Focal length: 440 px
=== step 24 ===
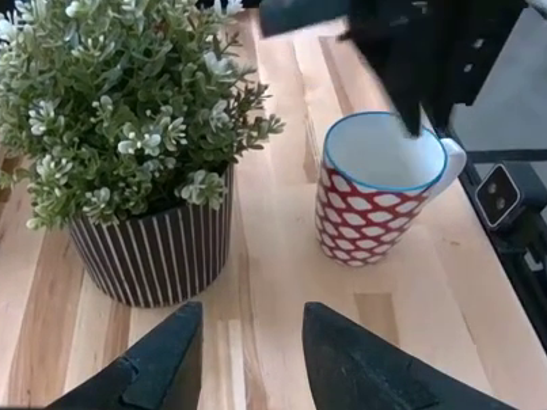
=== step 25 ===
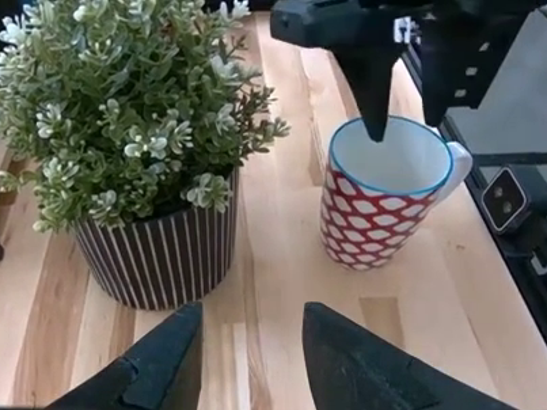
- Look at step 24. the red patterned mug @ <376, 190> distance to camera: 0.29 m
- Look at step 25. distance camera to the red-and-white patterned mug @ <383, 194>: 0.29 m
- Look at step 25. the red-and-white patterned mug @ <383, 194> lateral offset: Right by 0.10 m
